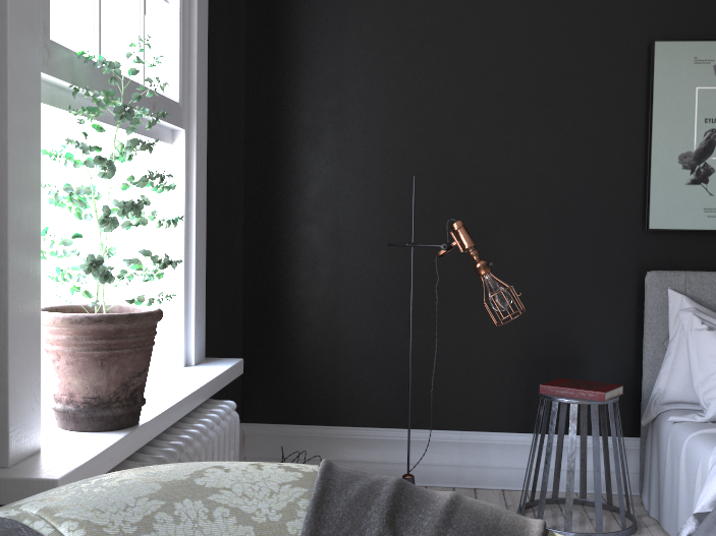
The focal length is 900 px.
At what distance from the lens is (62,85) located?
2588 millimetres

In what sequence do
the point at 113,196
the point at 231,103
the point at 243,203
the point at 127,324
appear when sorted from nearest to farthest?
the point at 127,324
the point at 113,196
the point at 231,103
the point at 243,203

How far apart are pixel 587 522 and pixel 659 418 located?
2.18 feet

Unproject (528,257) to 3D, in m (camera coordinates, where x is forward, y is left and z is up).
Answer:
(5.23, -0.98, 0.06)

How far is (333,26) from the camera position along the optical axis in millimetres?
5278

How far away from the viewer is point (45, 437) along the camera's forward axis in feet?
8.14

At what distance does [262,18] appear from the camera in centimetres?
531

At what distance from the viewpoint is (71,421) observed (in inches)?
101

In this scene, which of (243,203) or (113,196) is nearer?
(113,196)

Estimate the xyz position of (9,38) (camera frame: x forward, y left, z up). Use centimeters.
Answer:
(213, 82, 54)

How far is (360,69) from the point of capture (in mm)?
5272

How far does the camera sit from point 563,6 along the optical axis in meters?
5.16

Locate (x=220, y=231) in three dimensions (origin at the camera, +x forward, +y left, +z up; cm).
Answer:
(482, 73, 20)

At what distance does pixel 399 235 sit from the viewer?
5.29 m

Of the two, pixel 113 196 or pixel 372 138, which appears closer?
pixel 113 196

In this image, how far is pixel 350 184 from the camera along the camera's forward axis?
531 centimetres

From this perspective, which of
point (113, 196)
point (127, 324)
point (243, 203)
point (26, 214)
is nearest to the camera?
point (26, 214)

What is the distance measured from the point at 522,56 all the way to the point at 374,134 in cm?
96

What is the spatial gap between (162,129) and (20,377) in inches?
62.8

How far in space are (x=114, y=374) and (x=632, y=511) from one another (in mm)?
3060

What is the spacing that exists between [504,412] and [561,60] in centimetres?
206

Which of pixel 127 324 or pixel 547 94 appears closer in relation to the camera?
pixel 127 324

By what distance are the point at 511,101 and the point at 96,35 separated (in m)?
2.94
